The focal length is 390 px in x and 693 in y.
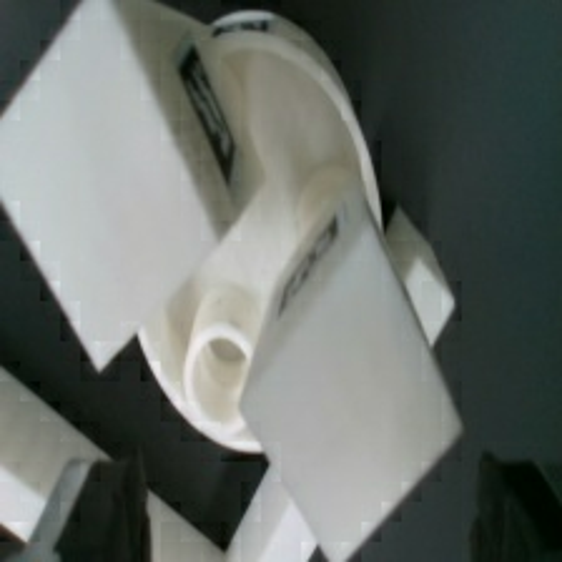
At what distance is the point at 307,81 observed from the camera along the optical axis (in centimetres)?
15.4

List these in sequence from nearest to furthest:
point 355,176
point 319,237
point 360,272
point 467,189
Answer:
point 360,272 < point 319,237 < point 355,176 < point 467,189

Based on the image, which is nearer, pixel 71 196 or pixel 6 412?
pixel 71 196

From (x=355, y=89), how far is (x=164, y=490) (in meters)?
0.159

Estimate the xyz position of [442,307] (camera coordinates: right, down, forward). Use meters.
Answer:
(0.063, 0.007, 0.159)

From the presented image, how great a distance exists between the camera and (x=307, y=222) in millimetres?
165

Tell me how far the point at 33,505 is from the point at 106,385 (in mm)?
43

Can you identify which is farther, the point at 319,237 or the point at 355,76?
the point at 355,76

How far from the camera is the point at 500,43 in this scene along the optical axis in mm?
163

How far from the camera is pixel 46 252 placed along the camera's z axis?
8.4 cm

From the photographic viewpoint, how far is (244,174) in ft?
0.394

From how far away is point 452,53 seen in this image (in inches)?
6.45

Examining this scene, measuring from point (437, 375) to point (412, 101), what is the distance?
104mm

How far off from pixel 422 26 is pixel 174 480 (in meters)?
0.179

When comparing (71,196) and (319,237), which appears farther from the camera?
(319,237)

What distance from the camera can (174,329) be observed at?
17.9cm

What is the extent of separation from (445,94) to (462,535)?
0.151 m

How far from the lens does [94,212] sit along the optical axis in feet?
0.269

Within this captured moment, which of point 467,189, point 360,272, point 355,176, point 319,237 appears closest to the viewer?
point 360,272

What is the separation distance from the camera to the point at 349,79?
0.544 feet

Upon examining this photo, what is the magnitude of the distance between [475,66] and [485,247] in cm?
4.9

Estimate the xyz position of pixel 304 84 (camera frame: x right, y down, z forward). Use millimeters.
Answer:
(8, -42, 155)

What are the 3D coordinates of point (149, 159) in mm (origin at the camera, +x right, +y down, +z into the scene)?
(-27, -13, 80)
